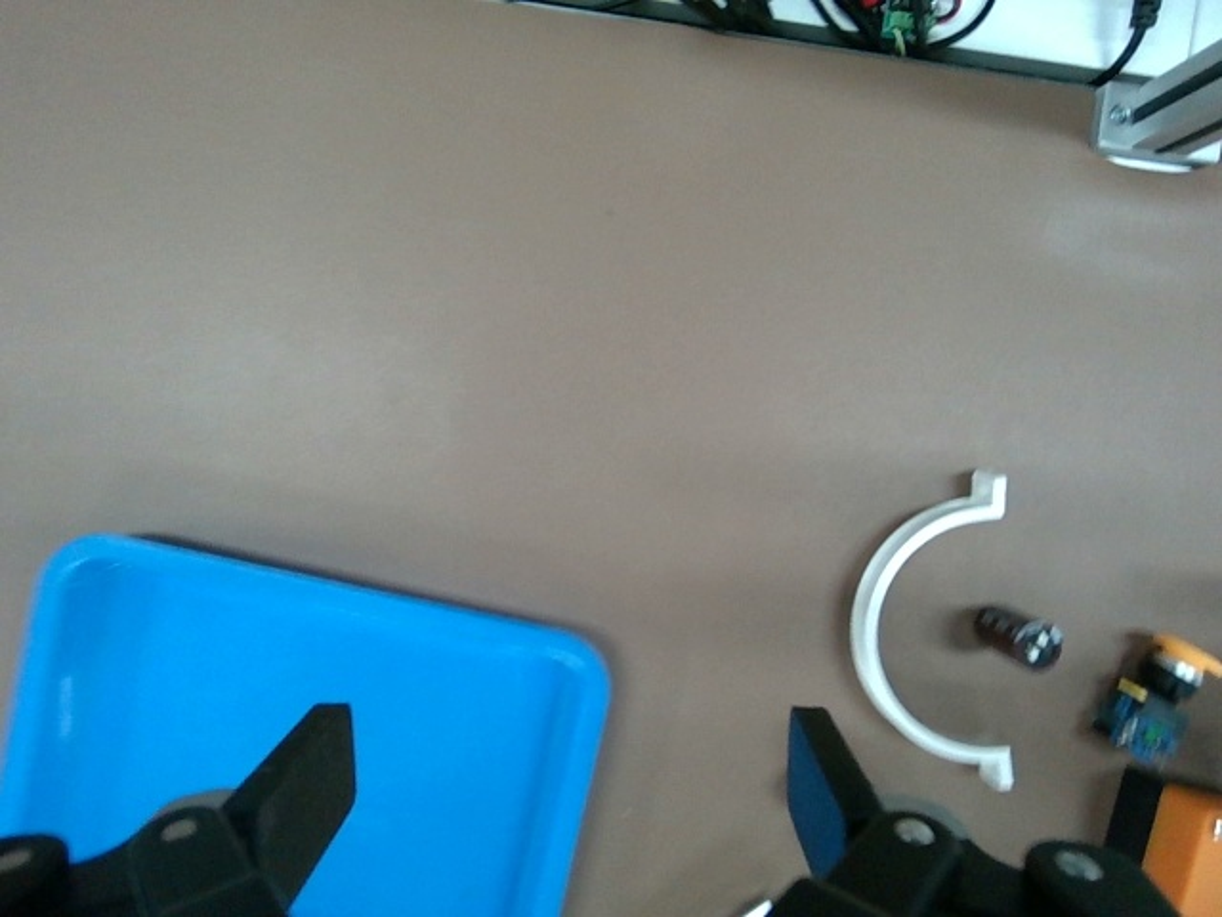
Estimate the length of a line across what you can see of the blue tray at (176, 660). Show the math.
Real span ≈ 33.2 cm
Opposite edges: (17, 686), (582, 803)
Span in pixels = √((582 - 17)² + (803 - 686)²) = 577 px
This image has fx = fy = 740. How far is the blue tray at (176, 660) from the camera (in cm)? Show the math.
Distance from the camera = focal length × real span / span in pixels = 740 × 33.2 / 577 = 42.6 cm
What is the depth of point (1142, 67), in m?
0.47
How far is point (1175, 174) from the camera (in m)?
0.47
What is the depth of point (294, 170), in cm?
44.4
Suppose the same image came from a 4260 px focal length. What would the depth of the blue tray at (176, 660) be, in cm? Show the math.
Distance from the camera = focal length × real span / span in pixels = 4260 × 33.2 / 577 = 245.1 cm
